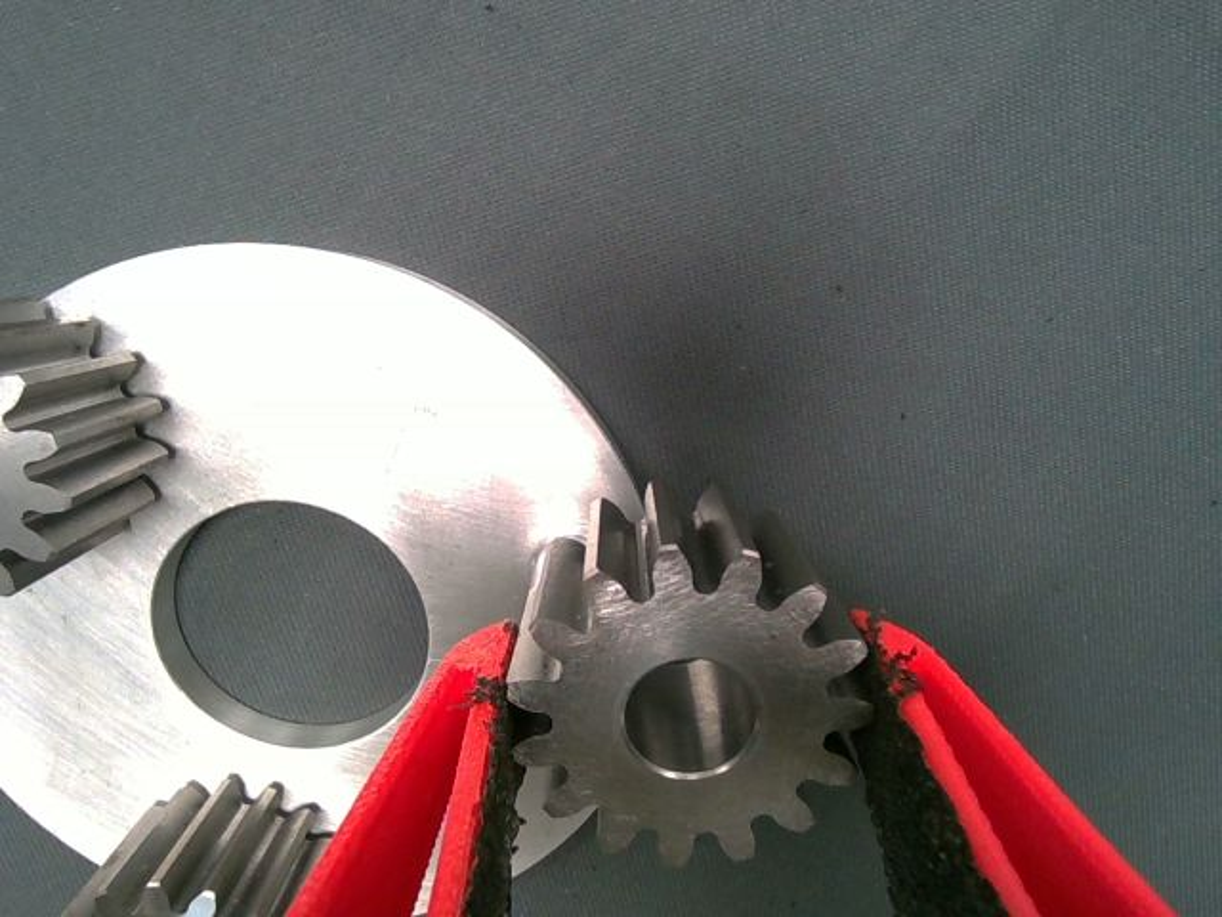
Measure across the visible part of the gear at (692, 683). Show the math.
True span ≈ 4.1 cm
Opposite edges: (658, 845), (730, 509)
Span in the image = √((730 - 658)² + (845 - 509)²) = 344 px
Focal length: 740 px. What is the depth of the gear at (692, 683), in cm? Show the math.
Distance = focal length · true span / span in the image = 740 · 4.1 / 344 = 8.8 cm
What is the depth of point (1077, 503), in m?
0.138
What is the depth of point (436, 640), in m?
0.134
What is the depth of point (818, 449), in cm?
13.4
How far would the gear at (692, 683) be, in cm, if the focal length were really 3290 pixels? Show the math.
Distance = focal length · true span / span in the image = 3290 · 4.1 / 344 = 39.2 cm
